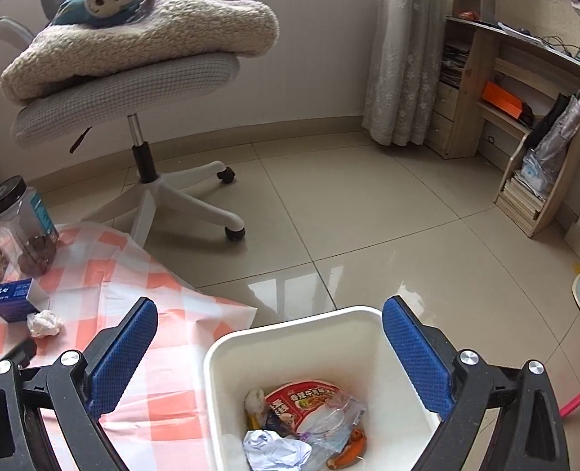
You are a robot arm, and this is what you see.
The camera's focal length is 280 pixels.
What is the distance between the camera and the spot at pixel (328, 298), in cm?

64.8 centimeters.

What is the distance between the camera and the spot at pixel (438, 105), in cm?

110.1 centimeters.

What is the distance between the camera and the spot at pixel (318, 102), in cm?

121.9 centimeters.

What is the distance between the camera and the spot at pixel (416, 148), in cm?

126.7 centimeters.

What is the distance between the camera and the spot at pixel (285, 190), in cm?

96.1 centimeters.

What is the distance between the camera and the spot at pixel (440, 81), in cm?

103.0 centimeters.

